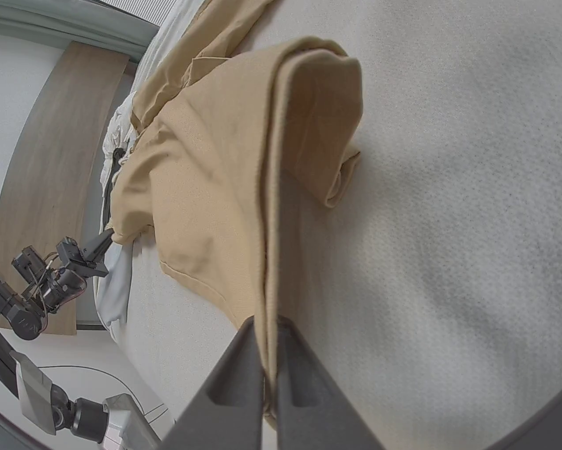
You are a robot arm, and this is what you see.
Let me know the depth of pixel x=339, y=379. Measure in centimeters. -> I'd estimate 9 centimeters.
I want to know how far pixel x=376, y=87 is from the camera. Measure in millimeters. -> Approximately 85 millimeters.
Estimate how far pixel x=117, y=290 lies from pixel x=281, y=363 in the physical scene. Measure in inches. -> ~17 inches
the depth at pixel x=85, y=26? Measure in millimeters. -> Maybe 678 millimeters.
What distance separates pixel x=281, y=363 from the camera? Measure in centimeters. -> I'd say 7 centimeters.
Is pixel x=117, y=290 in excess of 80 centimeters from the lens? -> no
